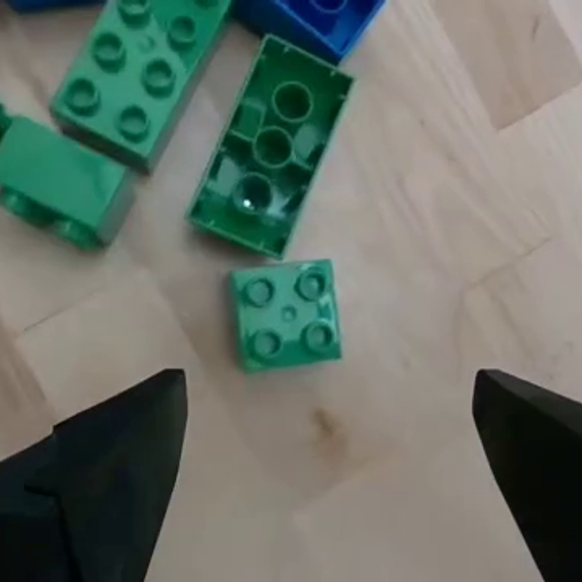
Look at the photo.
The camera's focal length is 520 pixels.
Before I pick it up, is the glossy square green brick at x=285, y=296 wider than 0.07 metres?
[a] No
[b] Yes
a
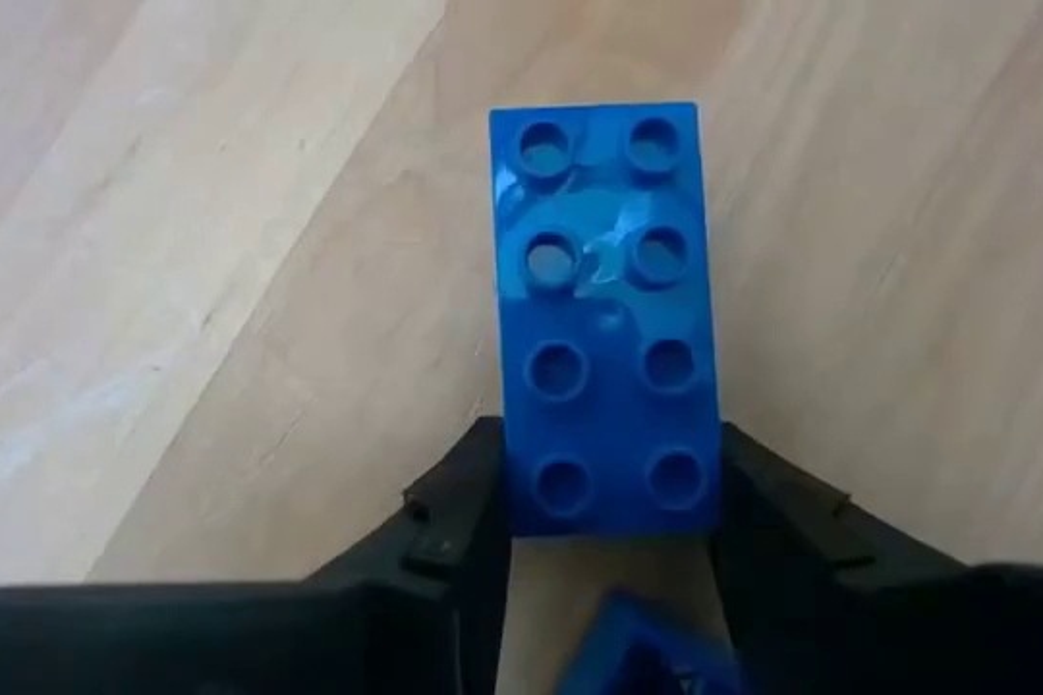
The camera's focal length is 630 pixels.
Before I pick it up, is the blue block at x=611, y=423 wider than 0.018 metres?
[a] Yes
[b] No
a
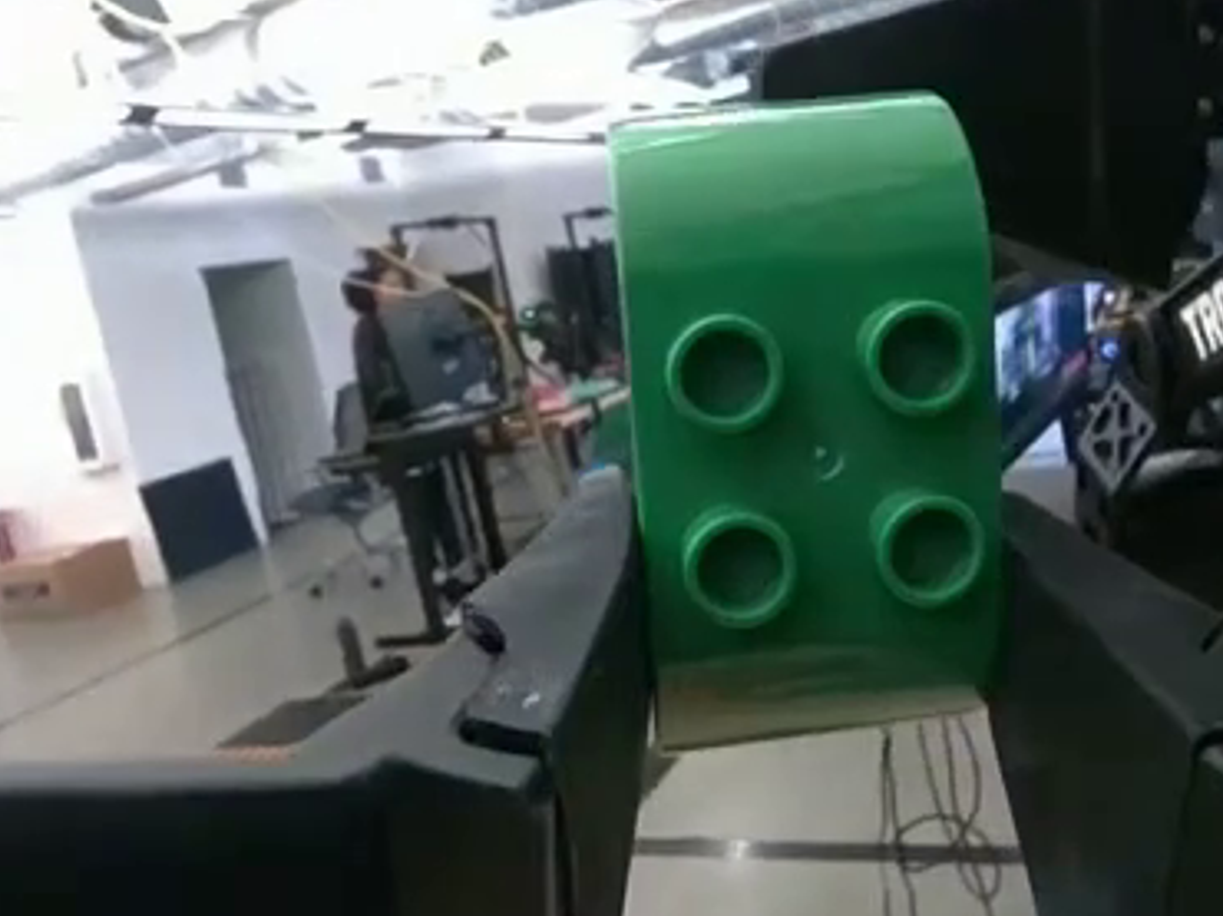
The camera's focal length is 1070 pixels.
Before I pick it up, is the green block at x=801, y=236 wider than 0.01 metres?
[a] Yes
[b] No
a
